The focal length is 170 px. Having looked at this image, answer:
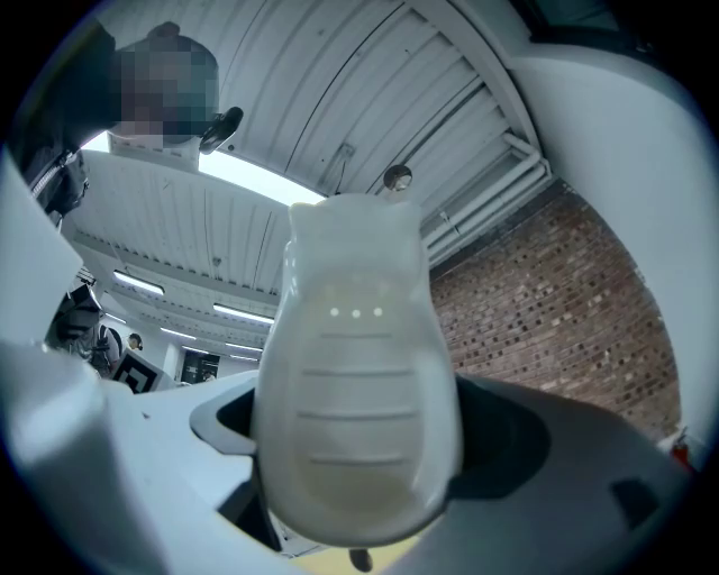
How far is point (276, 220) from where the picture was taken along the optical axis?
1.557 metres

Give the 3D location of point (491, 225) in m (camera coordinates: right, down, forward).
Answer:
(1.231, -0.631, 1.344)

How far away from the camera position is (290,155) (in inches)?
41.53

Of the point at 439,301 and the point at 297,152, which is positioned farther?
the point at 439,301

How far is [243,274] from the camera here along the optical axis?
7.246 feet

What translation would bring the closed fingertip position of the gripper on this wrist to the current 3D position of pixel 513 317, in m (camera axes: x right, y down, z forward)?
(1.191, 0.157, 0.961)

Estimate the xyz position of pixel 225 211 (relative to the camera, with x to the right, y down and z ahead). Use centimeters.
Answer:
(-141.4, -80.8, 135.4)

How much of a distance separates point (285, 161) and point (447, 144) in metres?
1.314

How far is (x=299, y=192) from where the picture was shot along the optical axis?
40.70 inches

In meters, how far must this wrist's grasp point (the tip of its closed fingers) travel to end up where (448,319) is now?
1.688

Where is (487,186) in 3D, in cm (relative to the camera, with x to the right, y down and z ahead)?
(124.4, -104.7, 132.6)

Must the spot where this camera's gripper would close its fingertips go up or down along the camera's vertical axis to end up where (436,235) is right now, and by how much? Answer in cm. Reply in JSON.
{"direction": "up", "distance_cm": 55.6}

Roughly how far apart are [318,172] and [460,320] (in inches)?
71.16

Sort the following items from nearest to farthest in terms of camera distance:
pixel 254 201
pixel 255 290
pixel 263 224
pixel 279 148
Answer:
pixel 279 148, pixel 254 201, pixel 263 224, pixel 255 290

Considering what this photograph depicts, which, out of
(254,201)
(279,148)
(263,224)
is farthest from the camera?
(263,224)

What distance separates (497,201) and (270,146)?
185.1cm

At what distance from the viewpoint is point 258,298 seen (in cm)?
252.0

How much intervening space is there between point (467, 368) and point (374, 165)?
1893mm

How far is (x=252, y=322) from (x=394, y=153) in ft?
14.497

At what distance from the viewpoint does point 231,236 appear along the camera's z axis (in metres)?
1.623

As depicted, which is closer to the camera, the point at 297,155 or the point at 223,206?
the point at 297,155

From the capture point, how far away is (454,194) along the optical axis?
1.437 meters

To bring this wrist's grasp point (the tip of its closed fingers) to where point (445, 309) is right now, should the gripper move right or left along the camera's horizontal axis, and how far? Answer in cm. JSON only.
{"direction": "right", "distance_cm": 83.5}

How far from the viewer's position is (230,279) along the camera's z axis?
7.429 ft

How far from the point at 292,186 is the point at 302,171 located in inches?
13.24

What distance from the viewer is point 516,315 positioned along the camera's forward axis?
41.59 inches

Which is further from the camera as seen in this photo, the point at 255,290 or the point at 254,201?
the point at 255,290
